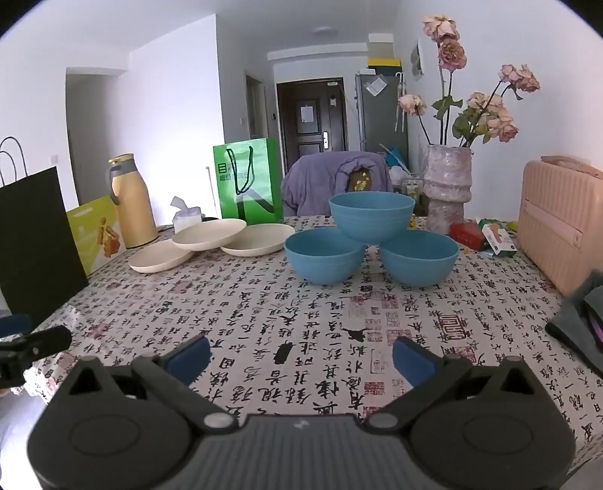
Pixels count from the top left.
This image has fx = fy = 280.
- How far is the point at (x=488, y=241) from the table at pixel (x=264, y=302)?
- 0.56 m
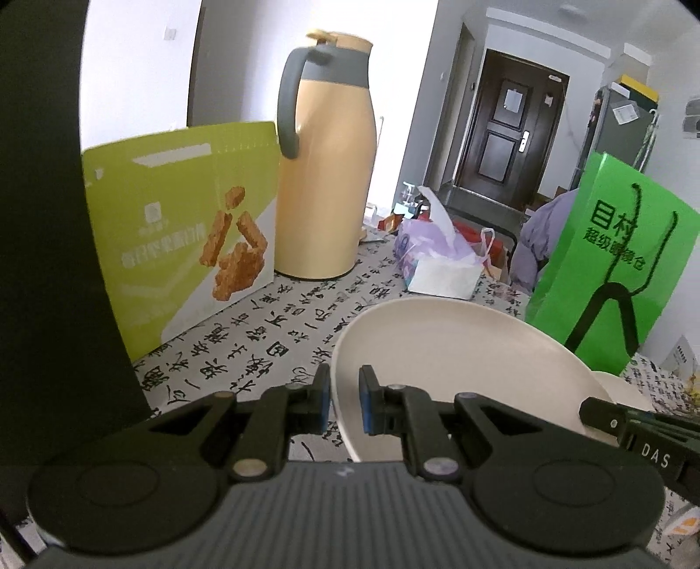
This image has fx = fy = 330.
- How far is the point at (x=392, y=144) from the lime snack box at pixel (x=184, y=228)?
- 2.70 m
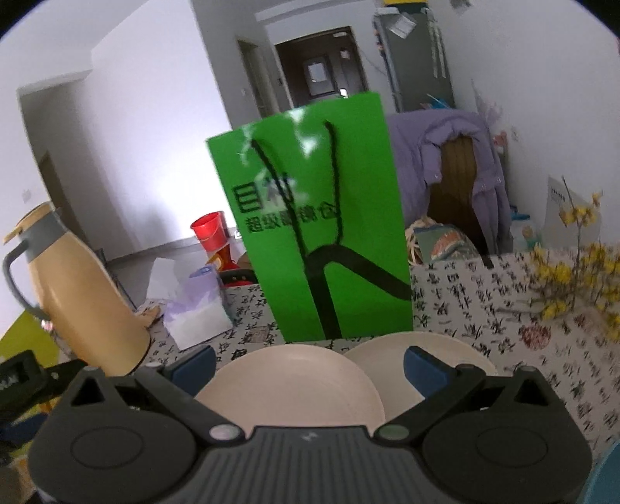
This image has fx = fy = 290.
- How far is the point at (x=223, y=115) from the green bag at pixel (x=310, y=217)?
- 2.57 m
